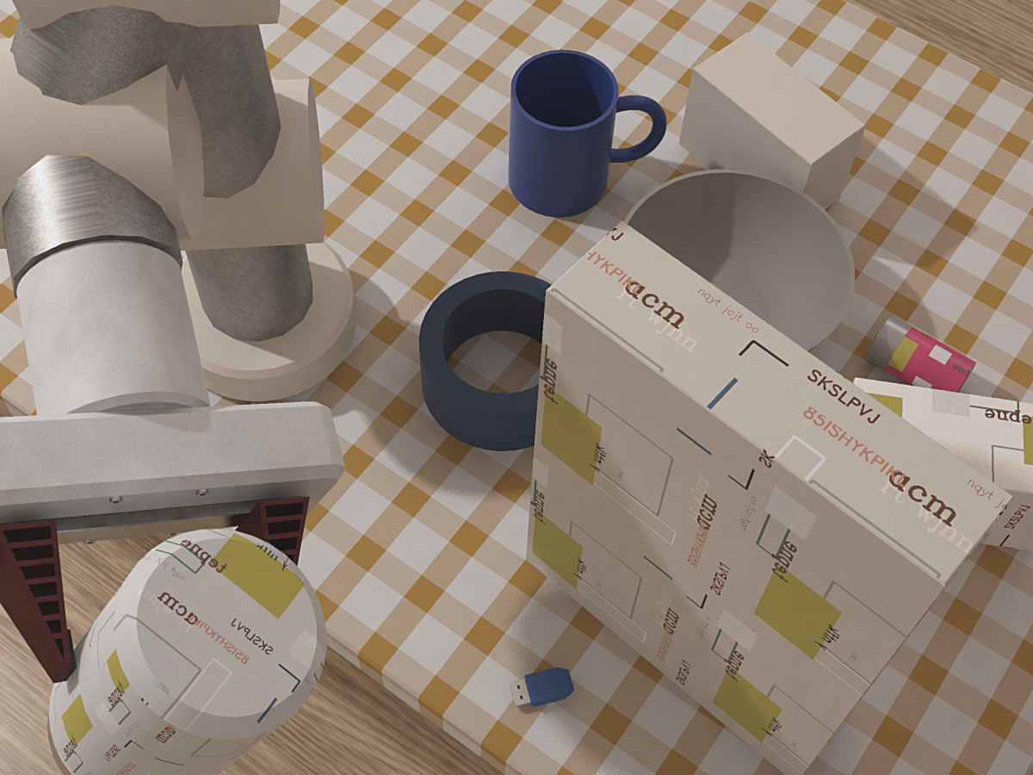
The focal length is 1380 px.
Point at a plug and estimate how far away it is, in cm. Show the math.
Pixel: (542, 687)
Opposite edges: (512, 695), (571, 680)
Size in the image = √((571 − 512)² + (695 − 680)²) = 61 px
True size ≈ 3.5 cm
Depth = focal length × true size ÷ size in the image = 1380 × 3.5 ÷ 61 = 79.2 cm
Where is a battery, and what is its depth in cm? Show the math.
Pixel: (918, 357)
Opposite edges: (875, 335), (962, 384)
Size in the image = √((962 − 875)² + (384 − 335)²) = 100 px
True size ≈ 6.1 cm
Depth = focal length × true size ÷ size in the image = 1380 × 6.1 ÷ 100 = 84.2 cm
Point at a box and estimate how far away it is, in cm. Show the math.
Pixel: (735, 499)
Opposite edges: (540, 362), (905, 640)
Size in the image = √((905 − 540)² + (640 − 362)²) = 459 px
True size ≈ 19.9 cm
Depth = focal length × true size ÷ size in the image = 1380 × 19.9 ÷ 459 = 59.8 cm
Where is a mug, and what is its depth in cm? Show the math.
Pixel: (572, 154)
Opposite edges: (509, 181), (616, 80)
Size in the image = √((616 − 509)² + (181 − 80)²) = 147 px
True size ≈ 10.3 cm
Depth = focal length × true size ÷ size in the image = 1380 × 10.3 ÷ 147 = 96.7 cm
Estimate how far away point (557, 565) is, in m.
0.794
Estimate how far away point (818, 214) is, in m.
0.900
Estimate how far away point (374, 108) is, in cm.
100.4
